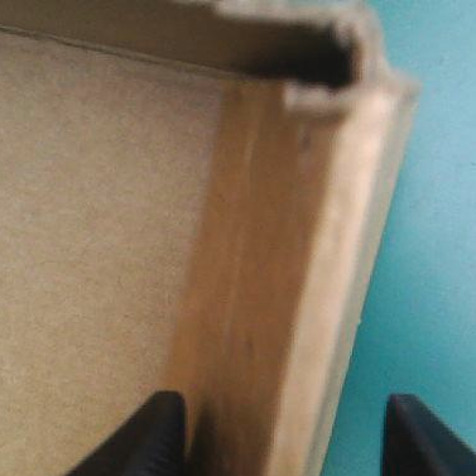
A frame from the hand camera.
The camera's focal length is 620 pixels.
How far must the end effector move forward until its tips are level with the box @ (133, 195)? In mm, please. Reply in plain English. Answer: I'd say 86 millimeters.
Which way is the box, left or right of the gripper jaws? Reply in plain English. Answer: Pretty sure it's left.
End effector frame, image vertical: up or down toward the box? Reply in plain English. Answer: Should be up.
